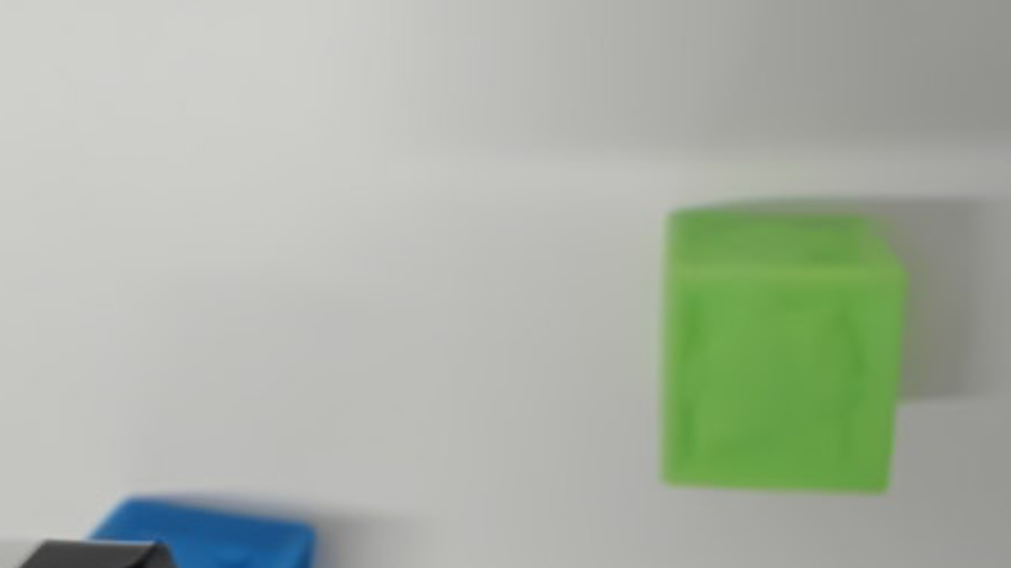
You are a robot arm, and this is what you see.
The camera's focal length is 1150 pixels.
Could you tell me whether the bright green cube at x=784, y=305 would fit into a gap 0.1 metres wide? Yes
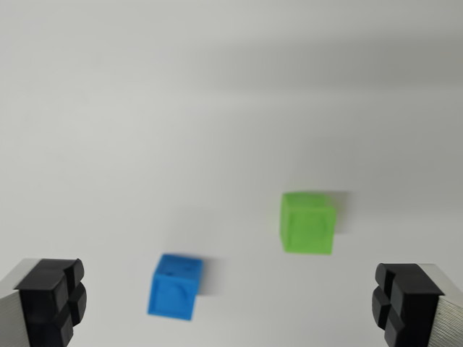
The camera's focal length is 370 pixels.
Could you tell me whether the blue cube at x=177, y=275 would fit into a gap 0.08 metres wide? Yes
